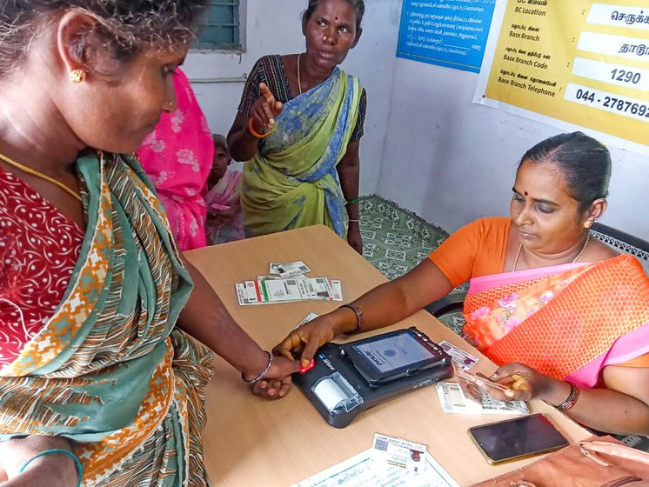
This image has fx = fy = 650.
**Question:** Okay, and how long is the fingerprint sensor device at [371, 372]? In inches, please. Answer in a sentence.
**Answer:** That's around 9.1 in.

**Question:** Does the fingerprint sensor device at [371, 372] have a width larger than 1.9 in?
**Answer:** yes

**Question:** Tell me how far it is between the gold necklace at [573, 260] and the fingerprint sensor device at [371, 372]. In inches, please. Tell me briefly.
**Answer:** approx 18.4 in

